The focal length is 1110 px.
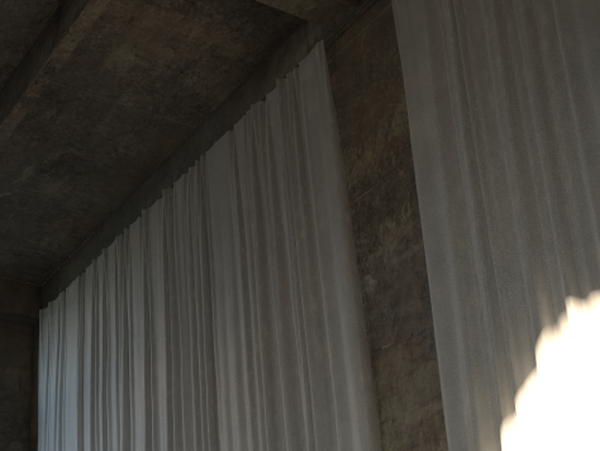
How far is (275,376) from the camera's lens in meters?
11.7

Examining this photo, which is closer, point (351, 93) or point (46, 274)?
point (351, 93)

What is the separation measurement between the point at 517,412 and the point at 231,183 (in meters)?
5.63

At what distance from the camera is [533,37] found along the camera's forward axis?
382 inches

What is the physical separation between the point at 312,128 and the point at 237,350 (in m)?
2.55

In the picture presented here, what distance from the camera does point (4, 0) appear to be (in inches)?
487

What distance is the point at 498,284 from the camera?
9242 mm

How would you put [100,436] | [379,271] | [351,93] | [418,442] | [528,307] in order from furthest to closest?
[100,436]
[351,93]
[379,271]
[418,442]
[528,307]

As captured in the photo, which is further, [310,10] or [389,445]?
[310,10]

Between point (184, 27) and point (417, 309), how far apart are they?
476 centimetres

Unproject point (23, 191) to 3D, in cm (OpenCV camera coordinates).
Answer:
(-396, -49, 1579)

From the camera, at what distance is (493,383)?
904 centimetres

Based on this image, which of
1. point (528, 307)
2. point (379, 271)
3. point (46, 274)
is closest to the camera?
point (528, 307)

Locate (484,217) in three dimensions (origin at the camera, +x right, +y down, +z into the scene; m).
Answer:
(1.53, -0.05, 9.66)

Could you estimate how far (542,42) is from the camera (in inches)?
379

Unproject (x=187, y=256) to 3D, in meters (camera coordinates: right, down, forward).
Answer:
(-1.39, 0.38, 13.82)

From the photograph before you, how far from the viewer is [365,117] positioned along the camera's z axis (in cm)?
1171

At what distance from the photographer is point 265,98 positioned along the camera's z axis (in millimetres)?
13279

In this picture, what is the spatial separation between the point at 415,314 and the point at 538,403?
1.88 metres

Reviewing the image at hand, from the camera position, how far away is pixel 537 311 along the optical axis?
8.81m

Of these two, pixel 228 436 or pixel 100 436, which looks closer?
pixel 228 436

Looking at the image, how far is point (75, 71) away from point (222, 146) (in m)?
1.99

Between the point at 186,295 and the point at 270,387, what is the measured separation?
2.47 m
